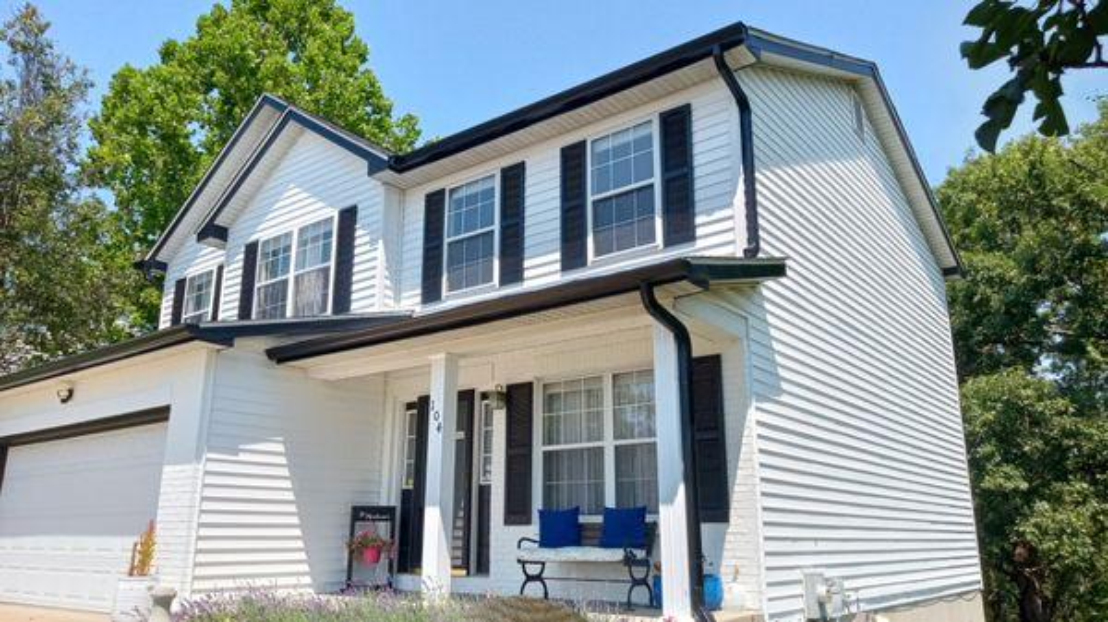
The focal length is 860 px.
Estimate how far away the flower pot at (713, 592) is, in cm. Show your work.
Endpoints: (712, 573), (715, 611)
Actual size ≈ 32.8 cm
Size in pixels = sqrt((715 - 712)^2 + (611 - 573)^2) = 38 px
Depth = focal length * actual size / size in pixels = 860 * 32.8 / 38 = 742.3 cm
